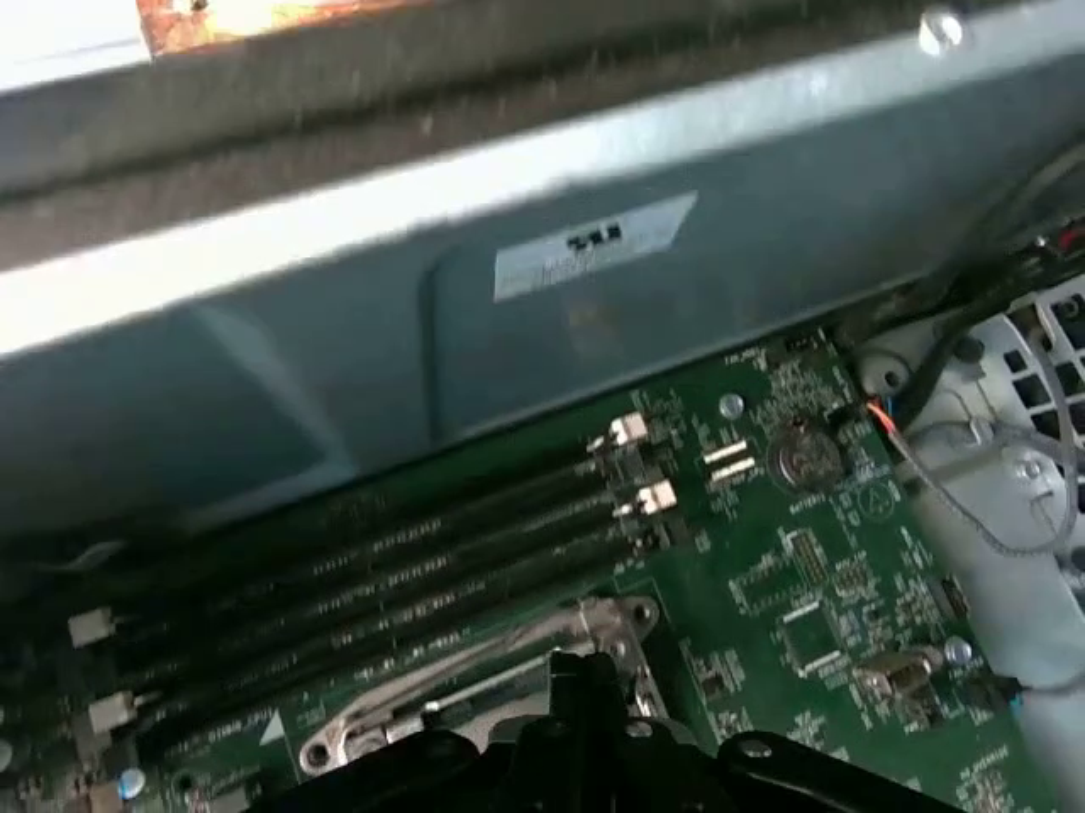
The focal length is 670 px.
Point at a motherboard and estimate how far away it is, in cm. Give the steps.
Pixel: (702, 525)
Edge pixels: (85, 572), (946, 572)
Size in the image = 946 - 85 = 861 px
Actual size ≈ 24.9 cm
Distance from the camera = focal length × actual size / size in the image = 670 × 24.9 / 861 = 19.4 cm
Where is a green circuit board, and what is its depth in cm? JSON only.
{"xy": [792, 583], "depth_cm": 20.1}
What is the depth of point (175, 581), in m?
0.18
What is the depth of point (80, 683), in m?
0.17
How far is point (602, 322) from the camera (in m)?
0.14
